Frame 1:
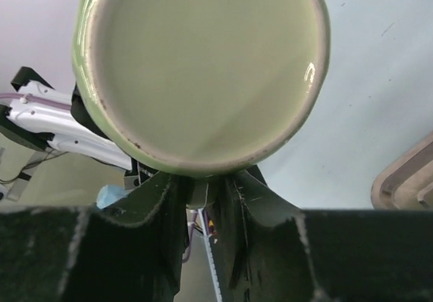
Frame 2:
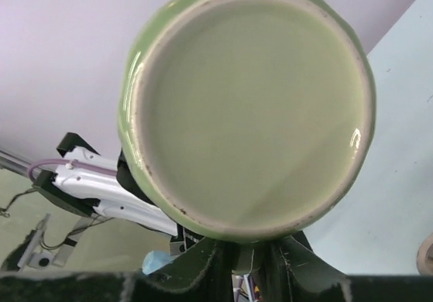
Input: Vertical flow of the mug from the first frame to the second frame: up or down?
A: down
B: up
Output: A
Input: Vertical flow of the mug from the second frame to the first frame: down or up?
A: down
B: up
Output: B
